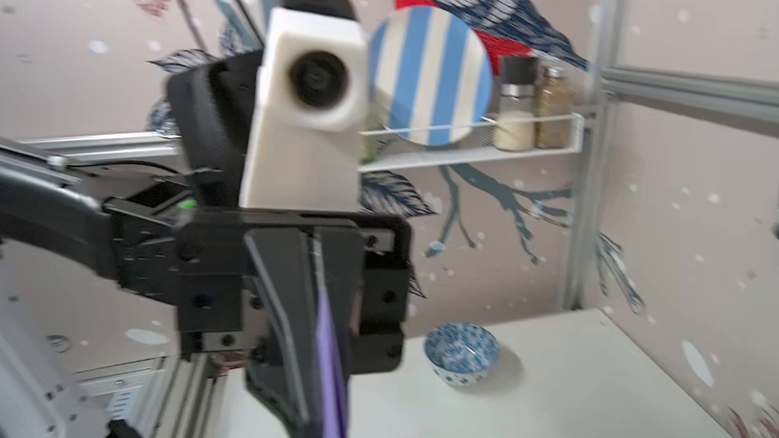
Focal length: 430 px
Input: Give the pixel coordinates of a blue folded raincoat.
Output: This image doesn't seem to have a blue folded raincoat in it.
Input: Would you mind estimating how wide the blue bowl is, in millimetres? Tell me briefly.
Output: Something like 110 millimetres.
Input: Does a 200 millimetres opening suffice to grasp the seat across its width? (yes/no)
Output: I don't see any seat in this image.
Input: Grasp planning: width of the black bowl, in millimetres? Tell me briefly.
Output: I can't find the black bowl in this picture.
